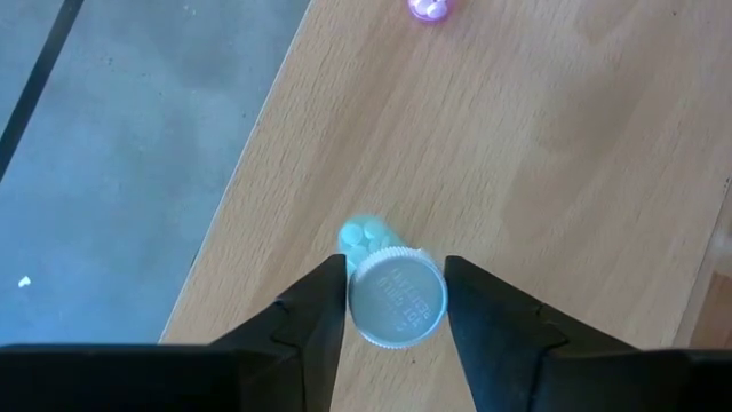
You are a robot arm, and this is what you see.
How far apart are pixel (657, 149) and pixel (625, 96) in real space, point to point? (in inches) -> 1.0
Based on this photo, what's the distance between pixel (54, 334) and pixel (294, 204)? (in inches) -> 59.4
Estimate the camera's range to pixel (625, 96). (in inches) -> 5.9
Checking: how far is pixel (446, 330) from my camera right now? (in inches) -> 5.9
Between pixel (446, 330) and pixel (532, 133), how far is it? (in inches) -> 3.5
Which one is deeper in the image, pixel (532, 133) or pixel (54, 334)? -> pixel (54, 334)
